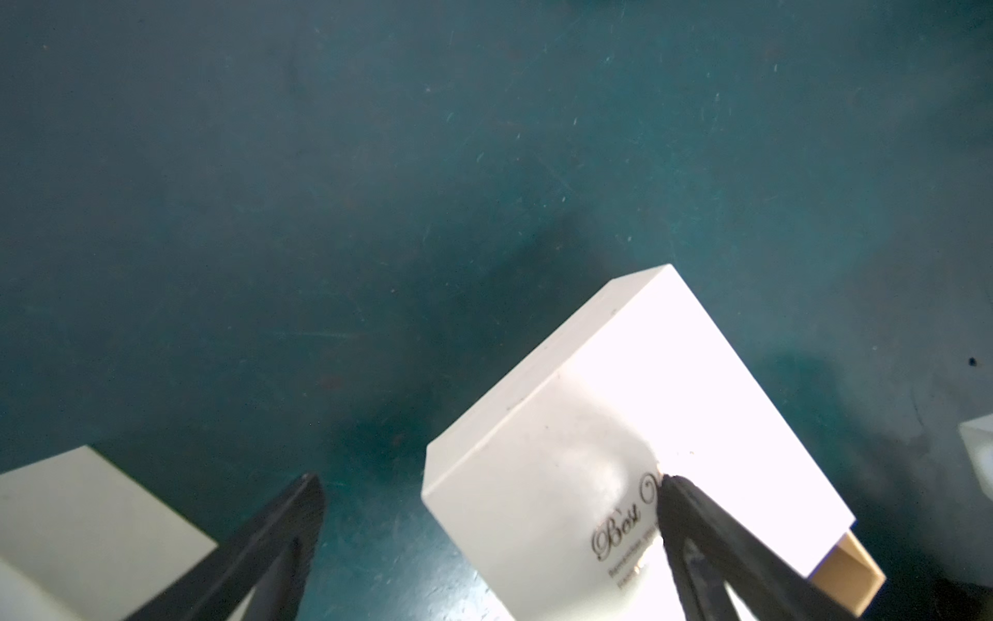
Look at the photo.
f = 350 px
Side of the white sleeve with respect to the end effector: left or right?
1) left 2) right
2
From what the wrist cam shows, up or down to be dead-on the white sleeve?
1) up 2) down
1
